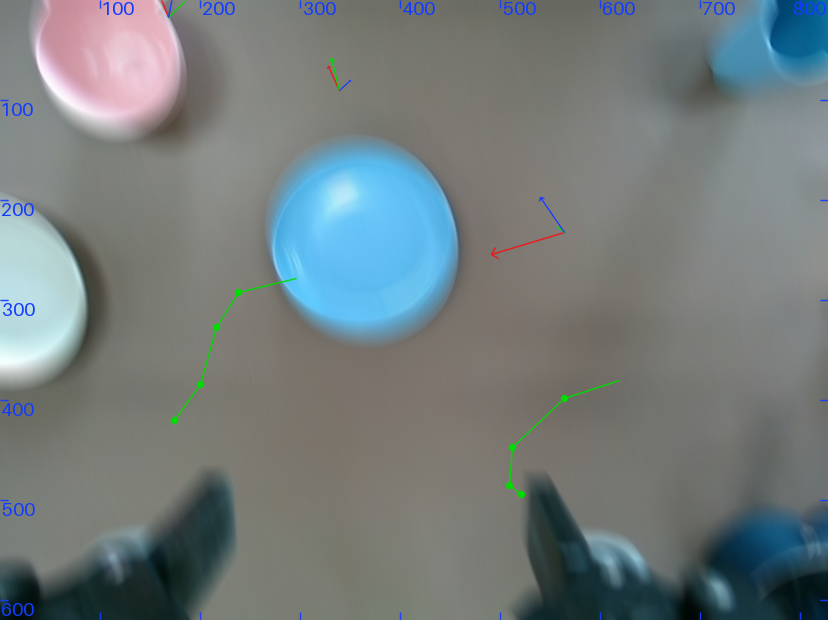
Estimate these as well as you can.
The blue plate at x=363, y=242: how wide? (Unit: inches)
7.9 inches
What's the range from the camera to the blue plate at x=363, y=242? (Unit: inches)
21.9 inches
